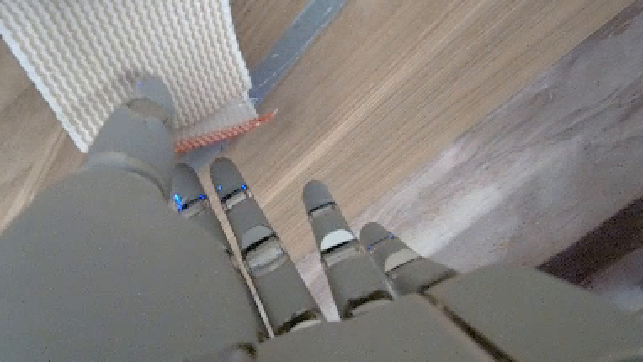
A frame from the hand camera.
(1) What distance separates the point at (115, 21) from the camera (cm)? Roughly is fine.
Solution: The depth is 12 cm.
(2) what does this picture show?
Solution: it's a wrist-camera view of a grey robot hand over a wood-look surface, next to a cream textured piece of material with a reddish edge.
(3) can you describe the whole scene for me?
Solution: a grey robotic hand reaches over a wood-grain surface, with its thumb over a cream, bumpy-textured piece of material that has an orange-red edge. a grey strip lies near the material, and a paler, greyish wood-look area with a dark patch is off to the right.
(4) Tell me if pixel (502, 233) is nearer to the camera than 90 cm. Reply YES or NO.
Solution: YES
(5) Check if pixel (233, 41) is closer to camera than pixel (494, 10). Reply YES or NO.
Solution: YES
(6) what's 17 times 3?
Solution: 17 times 3 is 51.
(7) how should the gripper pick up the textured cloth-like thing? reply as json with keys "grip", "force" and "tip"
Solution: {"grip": "pinch an edge between the thumb and fingers", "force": "gentle", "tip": "lift slowly so it doesn't snag or drag on the surface"}
